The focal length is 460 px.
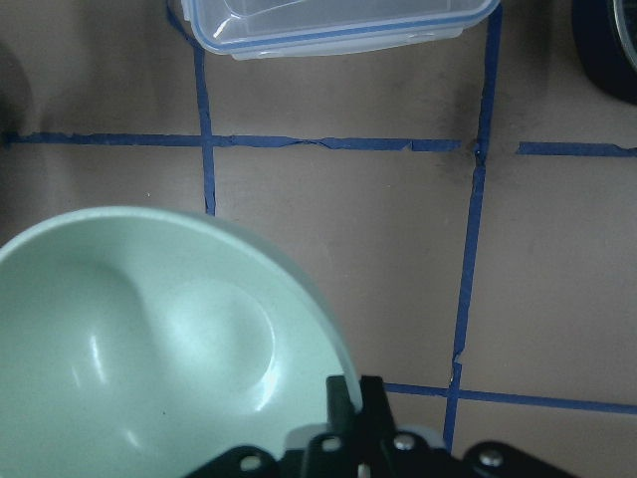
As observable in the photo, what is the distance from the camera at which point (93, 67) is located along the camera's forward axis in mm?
408

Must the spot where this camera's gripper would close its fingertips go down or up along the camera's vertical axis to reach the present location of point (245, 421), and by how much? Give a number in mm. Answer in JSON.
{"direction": "down", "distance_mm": 22}

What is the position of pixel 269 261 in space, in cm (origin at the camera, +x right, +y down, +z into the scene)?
(-1.8, 0.8, 14.7)

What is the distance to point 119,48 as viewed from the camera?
0.40m

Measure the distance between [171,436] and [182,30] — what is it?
325 millimetres

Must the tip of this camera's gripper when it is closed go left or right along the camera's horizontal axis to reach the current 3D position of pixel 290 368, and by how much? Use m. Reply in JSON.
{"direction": "left", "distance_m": 0.025}

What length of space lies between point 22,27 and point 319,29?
29.3 centimetres

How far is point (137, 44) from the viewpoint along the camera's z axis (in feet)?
1.30

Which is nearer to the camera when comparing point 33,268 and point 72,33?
point 33,268

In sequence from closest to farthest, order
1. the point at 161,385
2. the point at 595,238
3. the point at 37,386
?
the point at 37,386 < the point at 161,385 < the point at 595,238

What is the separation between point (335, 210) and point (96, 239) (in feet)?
0.88

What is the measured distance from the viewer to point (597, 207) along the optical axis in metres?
0.38

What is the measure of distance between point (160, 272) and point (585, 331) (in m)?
0.38

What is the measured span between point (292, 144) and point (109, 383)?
259mm

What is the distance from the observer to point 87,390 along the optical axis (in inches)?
7.39

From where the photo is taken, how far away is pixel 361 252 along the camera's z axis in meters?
0.42

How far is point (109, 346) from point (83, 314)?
0.062ft

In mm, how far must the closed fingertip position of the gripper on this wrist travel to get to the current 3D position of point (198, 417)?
83

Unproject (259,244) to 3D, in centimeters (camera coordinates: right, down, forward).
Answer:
(-2.2, 0.3, 15.4)

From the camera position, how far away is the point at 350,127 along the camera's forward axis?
38.9 centimetres

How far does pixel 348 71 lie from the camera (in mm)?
376

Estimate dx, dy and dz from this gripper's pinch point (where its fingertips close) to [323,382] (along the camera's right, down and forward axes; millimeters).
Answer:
(-11, -4, 14)

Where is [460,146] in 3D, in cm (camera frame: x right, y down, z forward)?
(11.2, -7.4, 38.1)

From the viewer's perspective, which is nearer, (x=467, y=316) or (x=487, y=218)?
(x=487, y=218)

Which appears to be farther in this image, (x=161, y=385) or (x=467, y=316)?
(x=467, y=316)

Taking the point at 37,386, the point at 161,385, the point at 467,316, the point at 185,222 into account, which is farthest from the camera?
the point at 467,316

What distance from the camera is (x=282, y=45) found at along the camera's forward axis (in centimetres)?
30.4
